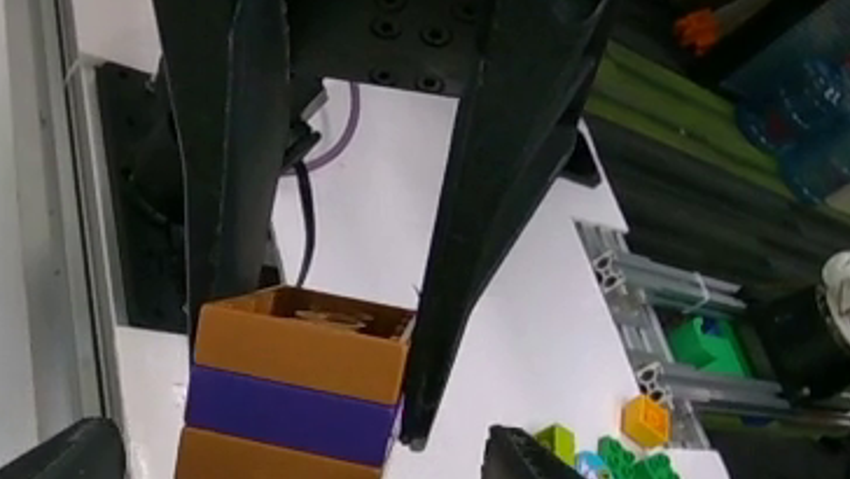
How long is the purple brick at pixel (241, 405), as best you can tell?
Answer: 3.2cm
